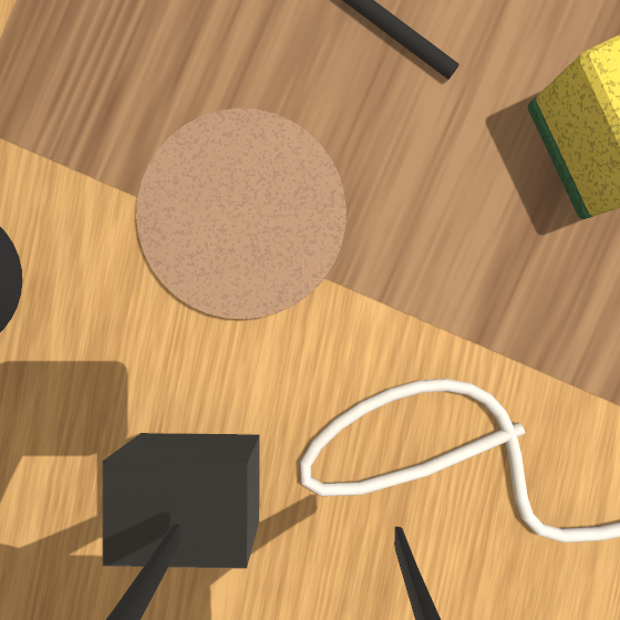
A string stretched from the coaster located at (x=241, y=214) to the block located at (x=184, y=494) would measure 4.4 inches.
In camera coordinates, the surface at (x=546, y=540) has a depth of 7.2 inches.
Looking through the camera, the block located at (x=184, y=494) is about 5.8 inches away.
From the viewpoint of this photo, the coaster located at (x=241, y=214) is 7.0 inches away.
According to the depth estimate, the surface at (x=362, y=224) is 7.1 inches from the camera.
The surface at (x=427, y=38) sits 7.1 inches from the camera.
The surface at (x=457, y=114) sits 7.1 inches from the camera.
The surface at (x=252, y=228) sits 7.0 inches from the camera.
